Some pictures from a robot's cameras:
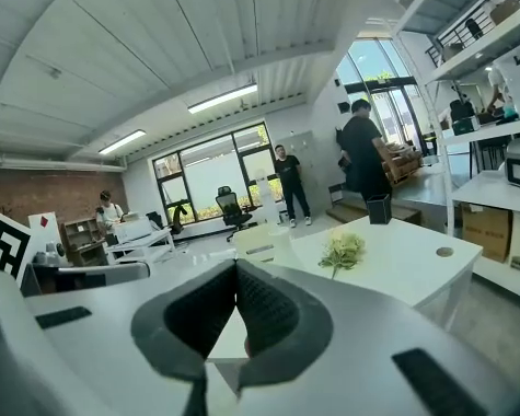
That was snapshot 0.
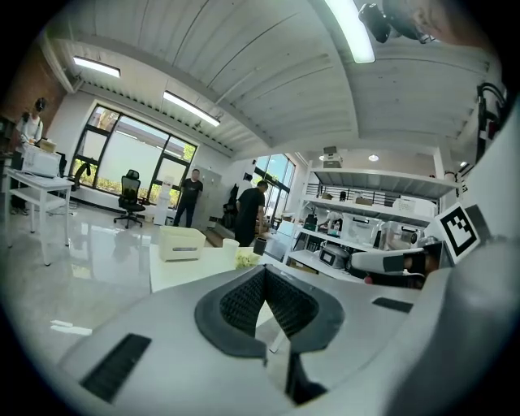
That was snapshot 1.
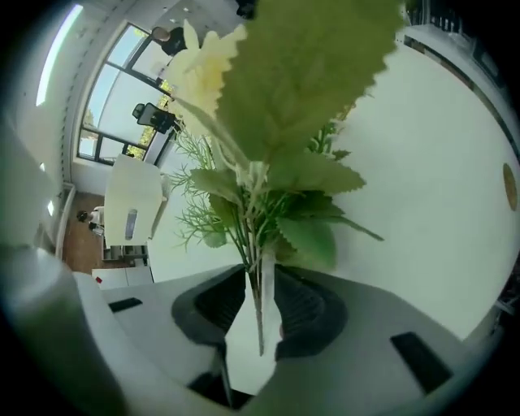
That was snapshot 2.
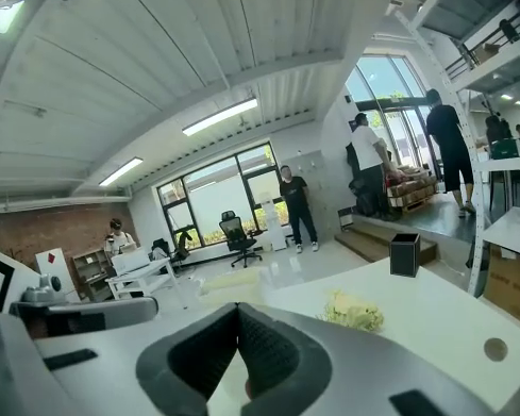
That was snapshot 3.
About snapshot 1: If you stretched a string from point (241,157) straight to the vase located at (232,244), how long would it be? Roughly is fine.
About 3.9 m
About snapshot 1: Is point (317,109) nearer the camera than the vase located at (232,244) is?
No
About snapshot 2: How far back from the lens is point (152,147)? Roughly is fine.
About 2.5 m
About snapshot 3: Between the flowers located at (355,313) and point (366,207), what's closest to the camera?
The flowers located at (355,313)
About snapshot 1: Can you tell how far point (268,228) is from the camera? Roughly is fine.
About 4.4 m
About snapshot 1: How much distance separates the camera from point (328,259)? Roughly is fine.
About 1.4 m
